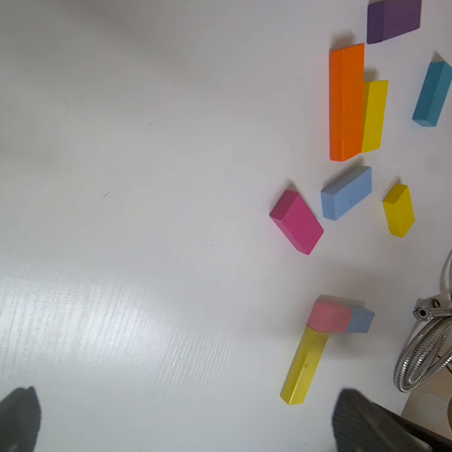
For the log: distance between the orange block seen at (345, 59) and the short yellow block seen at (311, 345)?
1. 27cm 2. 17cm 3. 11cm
1.

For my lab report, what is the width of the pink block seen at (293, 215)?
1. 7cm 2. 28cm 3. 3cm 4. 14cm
3.

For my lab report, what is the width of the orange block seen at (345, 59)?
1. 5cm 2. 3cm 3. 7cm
2.

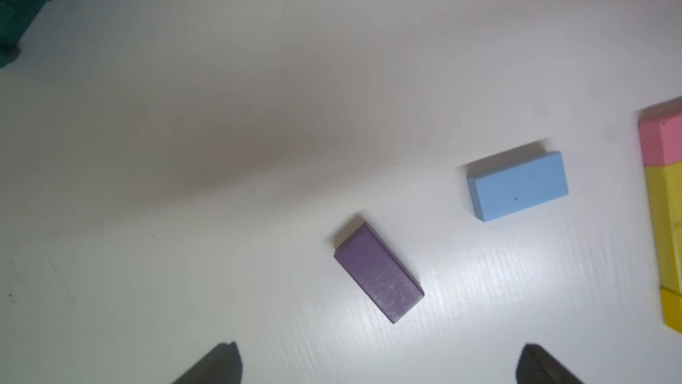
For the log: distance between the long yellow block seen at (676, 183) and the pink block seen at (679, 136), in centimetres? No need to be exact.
3cm

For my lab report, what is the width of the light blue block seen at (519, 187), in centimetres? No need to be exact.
3cm

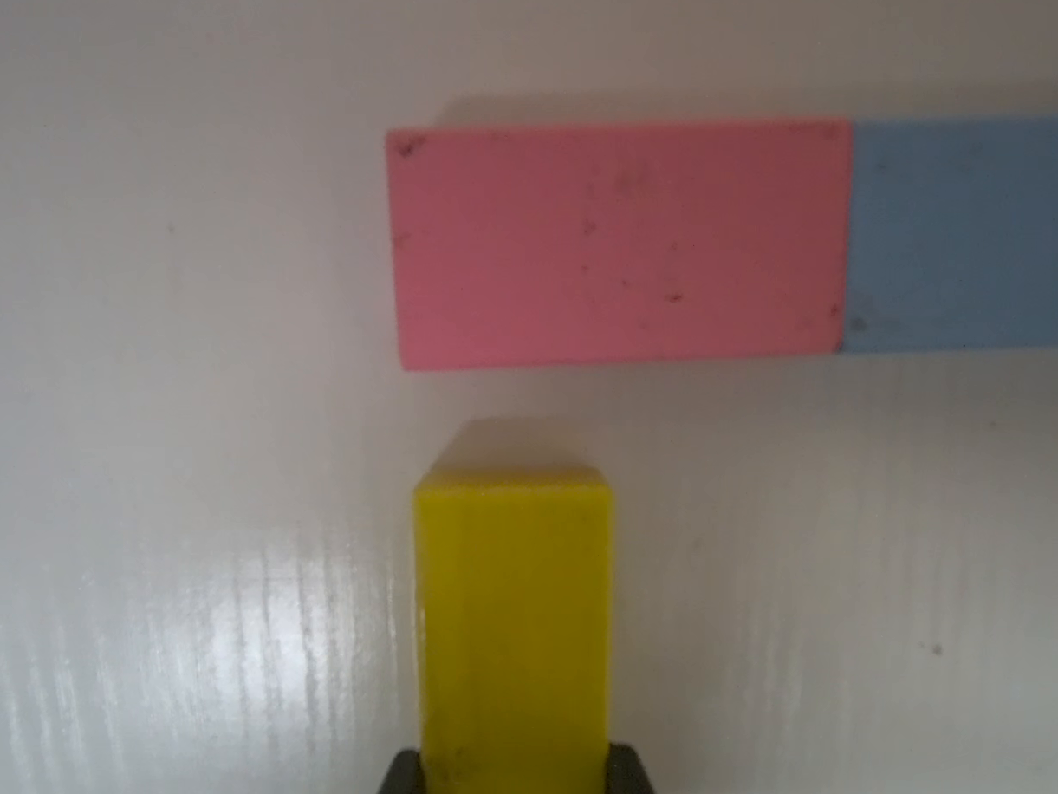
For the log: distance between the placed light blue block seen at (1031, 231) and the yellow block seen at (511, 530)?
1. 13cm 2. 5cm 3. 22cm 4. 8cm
4.

